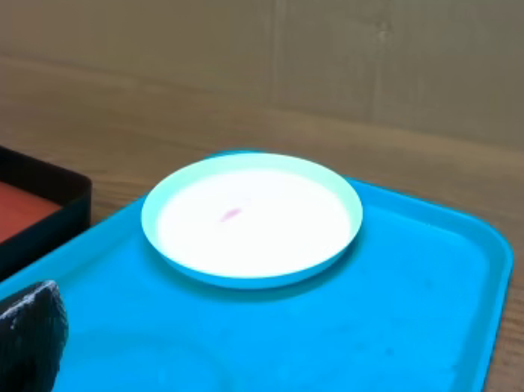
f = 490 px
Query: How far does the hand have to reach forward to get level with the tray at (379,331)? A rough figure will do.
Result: 16 cm
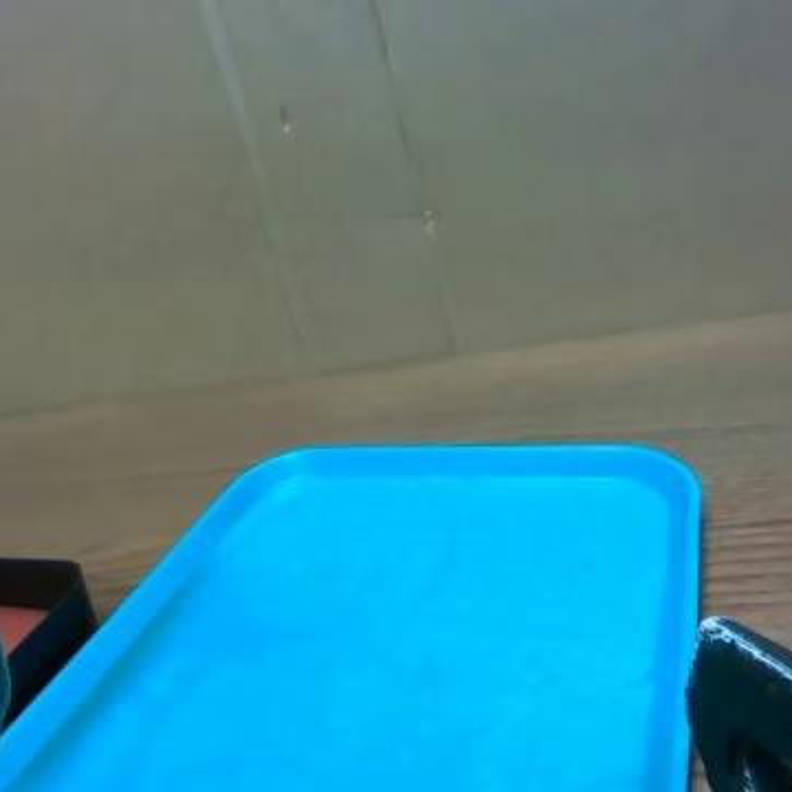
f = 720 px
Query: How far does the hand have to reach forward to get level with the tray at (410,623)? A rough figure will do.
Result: 20 cm
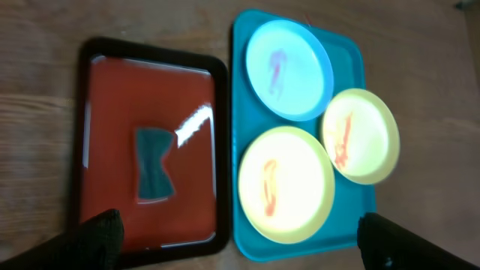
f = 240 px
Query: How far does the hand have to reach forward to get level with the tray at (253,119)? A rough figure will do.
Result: 31 cm
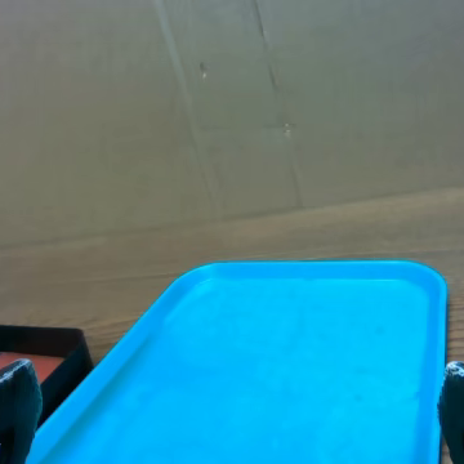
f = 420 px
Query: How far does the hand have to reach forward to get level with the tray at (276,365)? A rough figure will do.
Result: 20 cm
